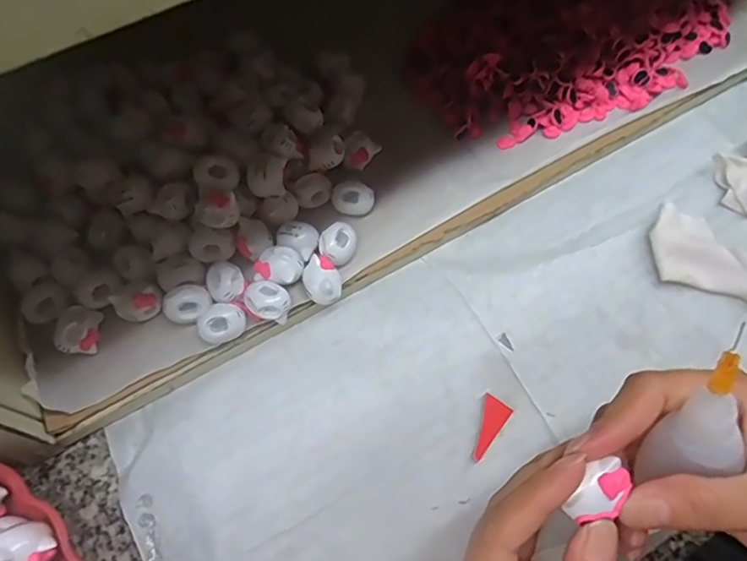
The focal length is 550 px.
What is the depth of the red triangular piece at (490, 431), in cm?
29.4
